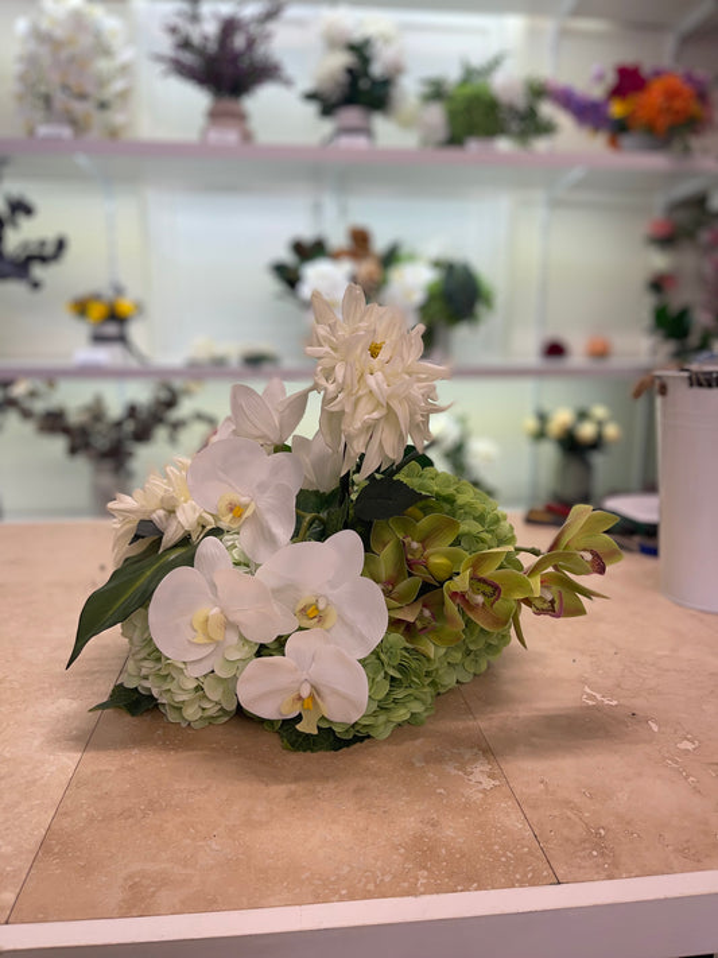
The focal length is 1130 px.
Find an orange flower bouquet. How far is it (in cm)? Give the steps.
Location: (643, 107)
Endpoints: (551, 100), (710, 108)
Apparent span = √((710 - 551)² + (108 - 100)²) = 159 px
Actual span ≈ 39.1 cm
Distance from the camera = focal length · actual span / apparent span = 1130 · 39.1 / 159 = 277.9 cm
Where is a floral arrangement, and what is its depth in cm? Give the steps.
Location: (325, 557)
Endpoints: (70, 658), (604, 512)
Apparent span = √((604 - 70)² + (658 - 512)²) = 554 px
Actual span ≈ 41.9 cm
Distance from the camera = focal length · actual span / apparent span = 1130 · 41.9 / 554 = 85.5 cm
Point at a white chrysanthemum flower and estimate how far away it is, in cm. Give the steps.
Location: (371, 381)
Endpoints: (349, 286), (391, 464)
Apparent span = √((391 - 349)² + (464 - 286)²) = 183 px
Actual span ≈ 13.5 cm
Distance from the camera = focal length · actual span / apparent span = 1130 · 13.5 / 183 = 83.4 cm
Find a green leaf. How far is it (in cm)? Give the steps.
Location: (127, 592)
Endpoints: (66, 666), (194, 545)
Apparent span = √((194 - 66)² + (666 - 545)²) = 176 px
Actual span ≈ 13.5 cm
Distance from the camera = focal length · actual span / apparent span = 1130 · 13.5 / 176 = 86.7 cm
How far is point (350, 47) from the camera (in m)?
2.720
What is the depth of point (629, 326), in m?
3.373
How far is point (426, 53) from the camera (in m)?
3.074
